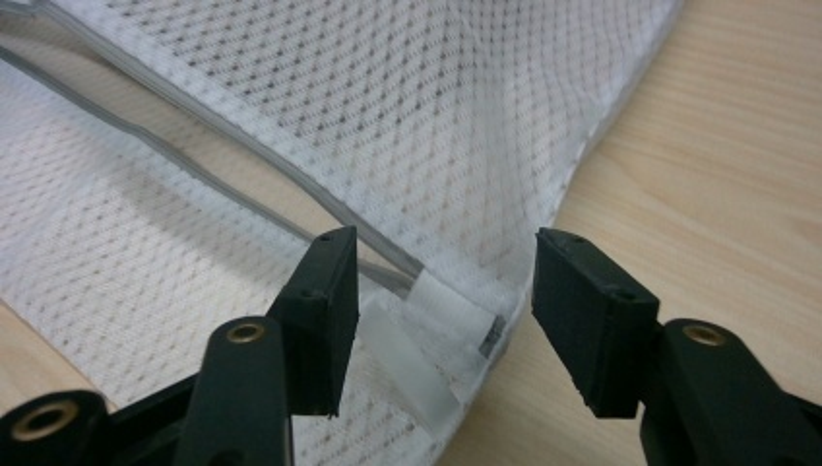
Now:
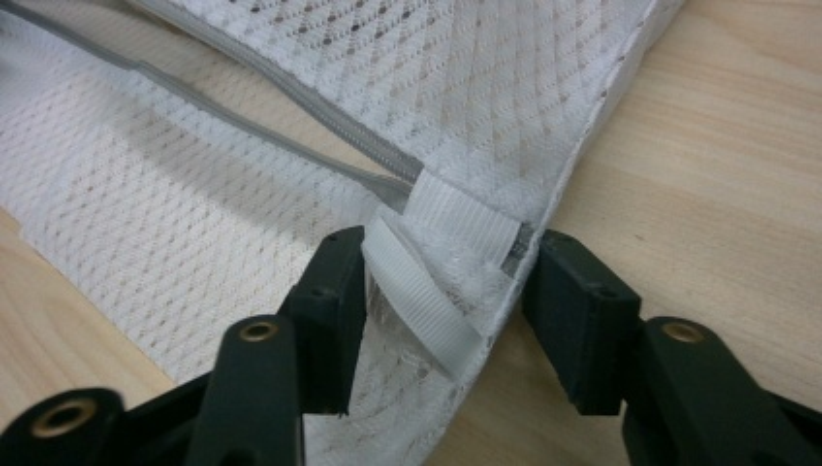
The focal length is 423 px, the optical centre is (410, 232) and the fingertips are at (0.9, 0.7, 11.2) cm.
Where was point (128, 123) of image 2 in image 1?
[123, 183]
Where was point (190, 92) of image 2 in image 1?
[182, 158]
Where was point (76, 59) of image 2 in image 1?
[55, 105]
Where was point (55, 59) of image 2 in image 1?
[30, 101]
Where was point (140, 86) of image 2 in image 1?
[138, 151]
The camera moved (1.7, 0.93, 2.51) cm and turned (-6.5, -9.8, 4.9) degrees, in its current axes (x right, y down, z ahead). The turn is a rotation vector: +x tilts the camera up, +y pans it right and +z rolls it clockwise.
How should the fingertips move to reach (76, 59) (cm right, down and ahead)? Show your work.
In image 1: (55, 105)
Lens distortion: small
Corrected for the turn = (55, 105) rotated by (6.5, 9.8, -4.9) degrees = (144, 95)
Parallax in x = 144 − 76 = 68 px
Pixels from centre = 144 − 410 = -266 px
Depth = (focal length × move right − pixels from centre × move ahead) ÷ parallax = (423 × 1.7 − (-266) × 2.51) ÷ 68 = (719.1 − (-667.66)) ÷ 68 = 1386.76 ÷ 68 = 20.4 cm
Right of the camera ≈ -16.3 cm
Down from the camera ≈ -8.4 cm
From the fingertips = (right, down, depth) − fingertips = (-16.3, -8.4, 20.4) − (0.9, 0.7, 11.2) = (-17.2, -9.1, 9.2) cm
Would the fingertips close on that exact spot? no
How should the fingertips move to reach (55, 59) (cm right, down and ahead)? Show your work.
In image 1: (30, 101)
Lens distortion: small
Corrected for the turn = (30, 101) rotated by (6.5, 9.8, -4.9) degrees = (124, 94)
Parallax in x = 124 − 55 = 69 px
Pixels from centre = 124 − 410 = -286 px
Depth = (focal length × move right − pixels from centre × move ahead) ÷ parallax = (423 × 1.7 − (-286) × 2.51) ÷ 69 = (719.1 − (-717.86)) ÷ 69 = 1436.96 ÷ 69 = 20.8 cm
Right of the camera ≈ -17.6 cm
Down from the camera ≈ -8.6 cm
From the fingertips = (right, down, depth) − fingertips = (-17.6, -8.6, 20.8) − (0.9, 0.7, 11.2) = (-18.5, -9.3, 9.6) cm
Would the fingertips close on that exact spot? no
